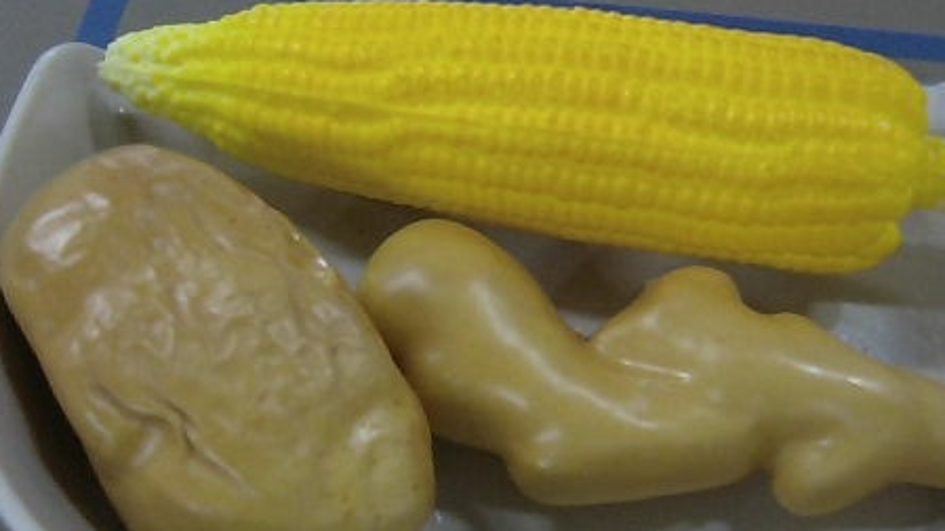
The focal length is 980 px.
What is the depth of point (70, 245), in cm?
15.8
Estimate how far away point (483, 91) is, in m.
0.190
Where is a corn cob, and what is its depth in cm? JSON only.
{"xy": [577, 123], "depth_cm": 19.0}
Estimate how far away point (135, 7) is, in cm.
26.9
